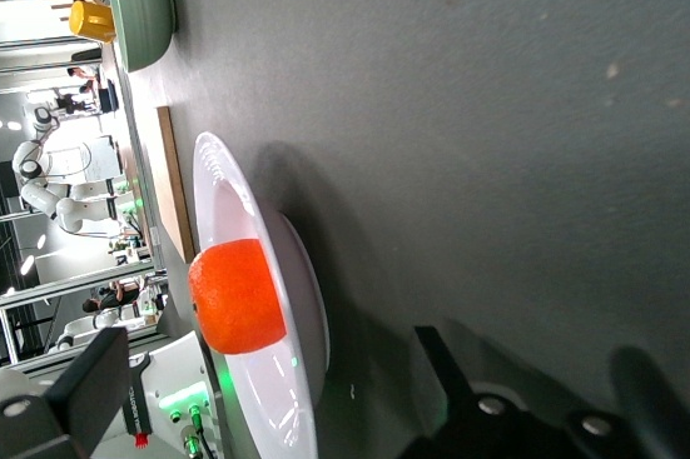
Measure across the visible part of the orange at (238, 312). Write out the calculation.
True span ≈ 6.4 cm
Opposite edges: (219, 245), (250, 351)
Span in the image = √((250 - 219)² + (351 - 245)²) = 110 px
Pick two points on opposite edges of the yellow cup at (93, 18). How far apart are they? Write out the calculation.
True span ≈ 6.7 cm
Opposite edges: (89, 38), (97, 3)
Span in the image = √((97 - 89)² + (38 - 3)²) = 36 px
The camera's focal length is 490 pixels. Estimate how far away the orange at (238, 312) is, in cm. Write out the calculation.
Distance = focal length · true span / span in the image = 490 · 6.4 / 110 = 28.5 cm
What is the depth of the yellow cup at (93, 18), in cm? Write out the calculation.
Distance = focal length · true span / span in the image = 490 · 6.7 / 36 = 91.2 cm
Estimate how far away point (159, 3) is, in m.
0.480
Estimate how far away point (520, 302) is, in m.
0.126
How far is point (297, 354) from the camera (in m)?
0.196
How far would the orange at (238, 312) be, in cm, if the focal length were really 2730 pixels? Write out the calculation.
Distance = focal length · true span / span in the image = 2730 · 6.4 / 110 = 158.8 cm
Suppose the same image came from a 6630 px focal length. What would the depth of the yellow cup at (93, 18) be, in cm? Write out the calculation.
Distance = focal length · true span / span in the image = 6630 · 6.7 / 36 = 1233.9 cm
